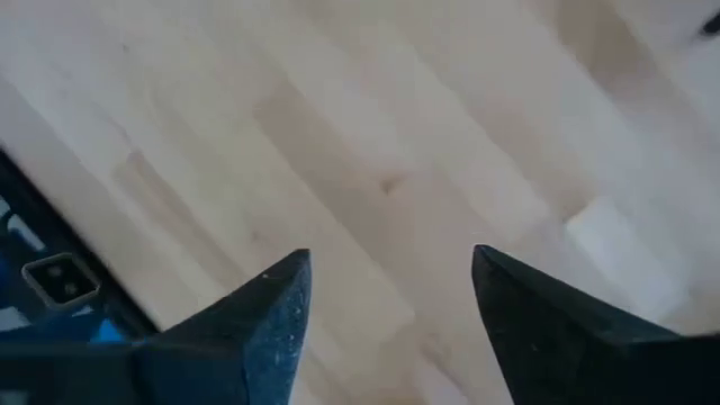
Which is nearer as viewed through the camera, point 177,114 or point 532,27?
point 532,27

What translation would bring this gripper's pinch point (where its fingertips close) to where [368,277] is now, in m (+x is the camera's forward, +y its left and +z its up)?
(0.207, 0.004, -0.046)

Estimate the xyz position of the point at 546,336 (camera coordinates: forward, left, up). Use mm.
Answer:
(72, -37, -27)

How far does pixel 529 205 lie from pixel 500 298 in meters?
0.237

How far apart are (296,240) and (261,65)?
0.502 feet

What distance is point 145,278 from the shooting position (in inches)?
13.17

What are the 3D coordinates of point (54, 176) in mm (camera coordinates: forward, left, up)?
(338, 284, 24)

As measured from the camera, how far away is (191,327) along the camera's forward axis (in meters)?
0.066

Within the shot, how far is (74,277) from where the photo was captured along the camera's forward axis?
30.1cm

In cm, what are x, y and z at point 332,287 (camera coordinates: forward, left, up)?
(31.9, 2.5, -7.4)

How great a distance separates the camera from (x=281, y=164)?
31.8cm

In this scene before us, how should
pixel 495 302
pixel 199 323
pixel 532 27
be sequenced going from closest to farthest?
pixel 199 323
pixel 495 302
pixel 532 27

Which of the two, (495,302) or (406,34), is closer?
(495,302)

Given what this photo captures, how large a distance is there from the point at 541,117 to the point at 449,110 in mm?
74

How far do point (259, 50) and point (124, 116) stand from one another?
13.8cm

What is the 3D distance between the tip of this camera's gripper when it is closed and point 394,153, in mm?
209

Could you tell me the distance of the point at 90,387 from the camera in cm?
3.6

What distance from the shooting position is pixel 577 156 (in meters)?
0.296

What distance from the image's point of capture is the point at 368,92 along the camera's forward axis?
308 mm

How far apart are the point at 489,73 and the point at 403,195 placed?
0.121 meters

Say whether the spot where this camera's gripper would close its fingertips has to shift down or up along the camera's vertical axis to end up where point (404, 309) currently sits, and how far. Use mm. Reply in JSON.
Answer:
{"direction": "down", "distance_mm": 73}

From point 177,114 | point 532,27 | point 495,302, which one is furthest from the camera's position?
point 177,114

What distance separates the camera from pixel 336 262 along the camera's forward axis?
318mm

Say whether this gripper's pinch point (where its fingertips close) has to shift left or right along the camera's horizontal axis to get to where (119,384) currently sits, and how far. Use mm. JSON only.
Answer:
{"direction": "left", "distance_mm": 34}

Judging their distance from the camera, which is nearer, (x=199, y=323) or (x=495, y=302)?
(x=199, y=323)

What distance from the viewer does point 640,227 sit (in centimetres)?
29.5

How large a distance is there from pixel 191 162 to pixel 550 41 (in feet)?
1.044
